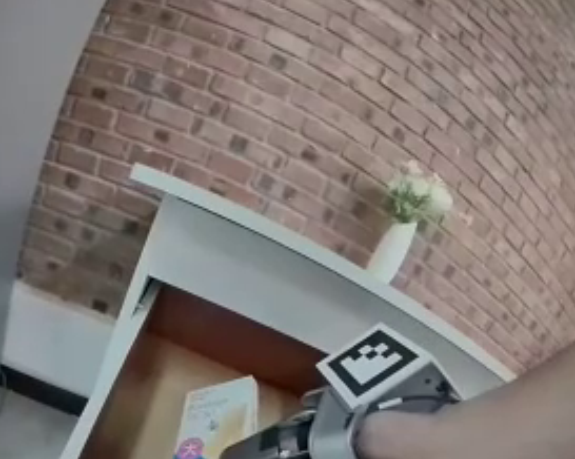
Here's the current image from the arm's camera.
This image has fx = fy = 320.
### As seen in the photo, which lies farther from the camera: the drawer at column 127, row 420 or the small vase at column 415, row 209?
the small vase

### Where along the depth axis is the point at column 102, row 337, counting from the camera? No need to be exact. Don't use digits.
seventy-five centimetres

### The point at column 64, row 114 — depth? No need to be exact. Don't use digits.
seventy-two centimetres

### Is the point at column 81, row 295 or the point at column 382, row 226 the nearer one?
the point at column 81, row 295

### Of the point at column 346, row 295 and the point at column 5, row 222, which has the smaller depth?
the point at column 346, row 295

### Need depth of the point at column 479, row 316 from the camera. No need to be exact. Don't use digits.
one hundred twelve centimetres

